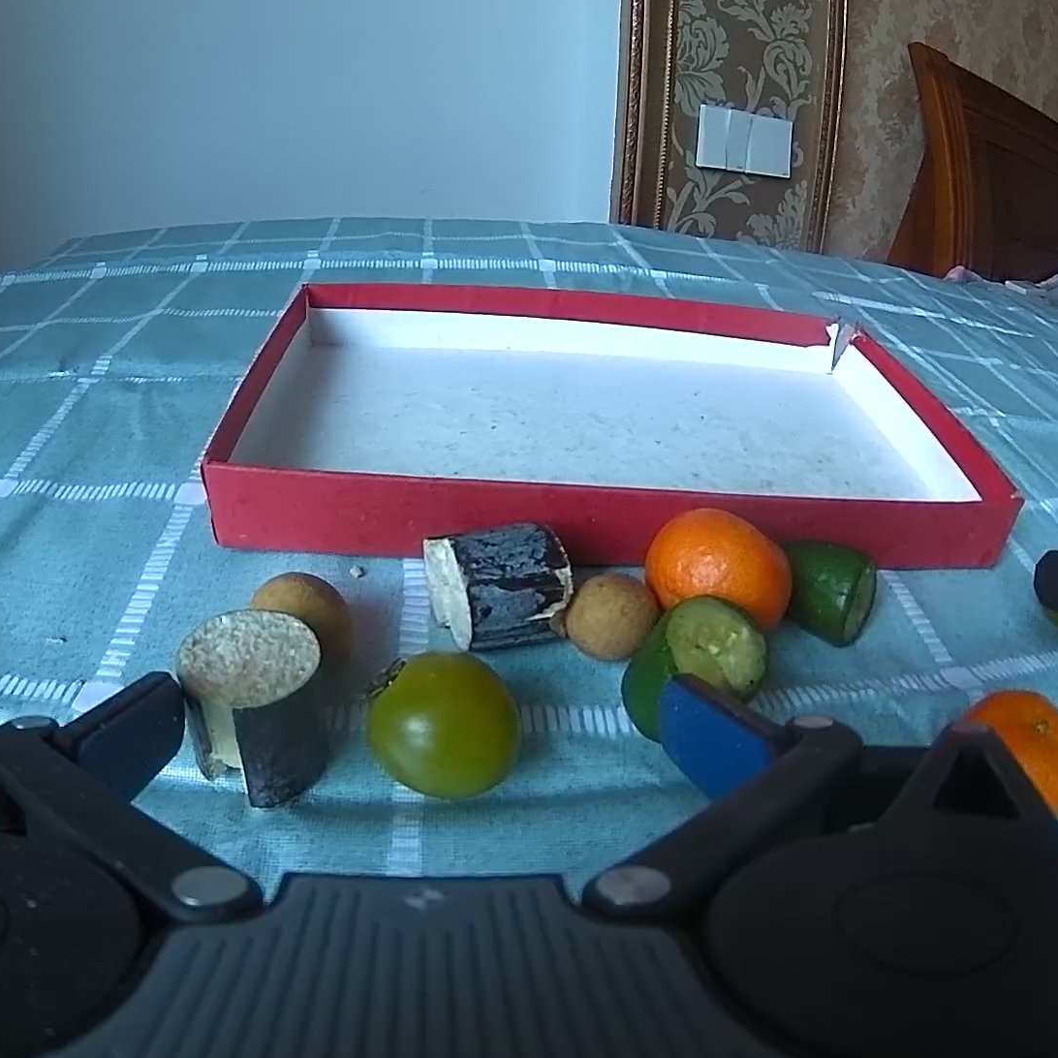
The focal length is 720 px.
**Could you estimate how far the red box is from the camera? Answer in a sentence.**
The distance from the camera to the red box is 29.1 cm.

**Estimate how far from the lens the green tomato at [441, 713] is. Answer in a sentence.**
Seen from the camera, the green tomato at [441, 713] lies at a depth of 15.1 cm.

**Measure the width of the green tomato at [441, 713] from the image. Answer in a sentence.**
In reality, the green tomato at [441, 713] is 3.3 cm wide.

